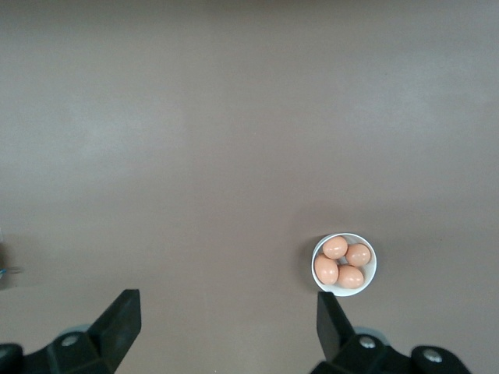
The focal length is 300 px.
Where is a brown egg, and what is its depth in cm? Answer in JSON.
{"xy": [357, 253], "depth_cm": 54.2}
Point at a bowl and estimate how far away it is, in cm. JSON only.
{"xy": [368, 270], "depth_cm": 55.7}
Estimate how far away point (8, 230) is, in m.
0.571
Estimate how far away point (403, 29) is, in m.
0.544
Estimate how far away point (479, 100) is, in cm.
56.0
